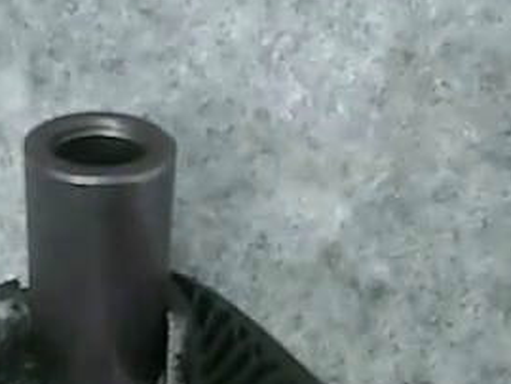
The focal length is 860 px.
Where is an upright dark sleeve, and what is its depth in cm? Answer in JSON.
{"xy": [99, 244], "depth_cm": 10.8}
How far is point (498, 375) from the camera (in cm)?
15.0
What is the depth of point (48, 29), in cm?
12.9
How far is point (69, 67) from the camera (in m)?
0.131
